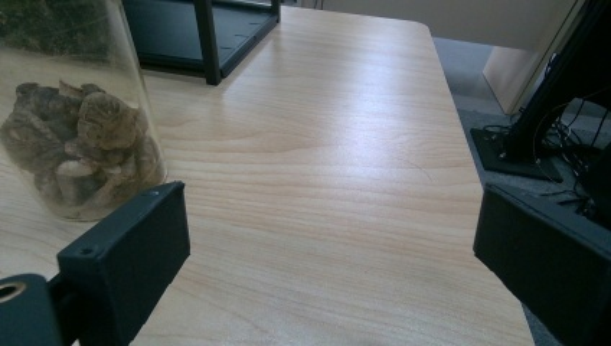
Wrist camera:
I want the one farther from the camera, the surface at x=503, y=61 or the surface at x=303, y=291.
The surface at x=503, y=61

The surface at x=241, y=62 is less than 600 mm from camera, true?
Yes

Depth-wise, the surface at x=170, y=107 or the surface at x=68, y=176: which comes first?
The surface at x=68, y=176

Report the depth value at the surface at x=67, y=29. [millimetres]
Around 110 mm

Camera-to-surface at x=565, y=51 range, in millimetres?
Around 1049 mm

